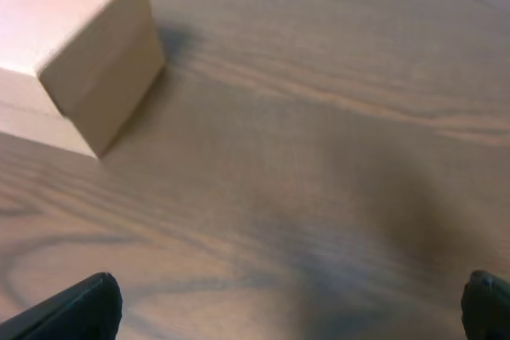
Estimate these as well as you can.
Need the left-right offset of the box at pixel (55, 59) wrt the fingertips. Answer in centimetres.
15.7 cm to the left.

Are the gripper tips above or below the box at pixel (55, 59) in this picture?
Below.

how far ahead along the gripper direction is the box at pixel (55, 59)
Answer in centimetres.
17.1 cm.

